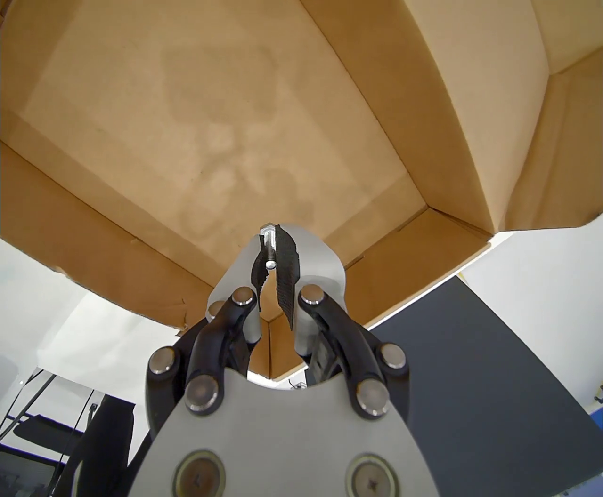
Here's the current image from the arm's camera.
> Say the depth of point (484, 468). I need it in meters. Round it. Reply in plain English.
From the viewpoint of this photo, point (484, 468) is 0.46 meters away.
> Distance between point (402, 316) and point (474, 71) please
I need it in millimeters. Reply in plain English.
The real-world distance between point (402, 316) and point (474, 71) is approximately 828 millimeters.
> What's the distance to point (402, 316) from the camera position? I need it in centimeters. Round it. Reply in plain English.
From where the picture was taken, point (402, 316) is about 79 centimeters away.
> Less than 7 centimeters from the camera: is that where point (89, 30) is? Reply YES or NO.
NO
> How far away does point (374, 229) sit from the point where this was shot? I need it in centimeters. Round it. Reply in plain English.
The distance between the lens and point (374, 229) is 21 centimeters.
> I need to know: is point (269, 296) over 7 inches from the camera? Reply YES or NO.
YES
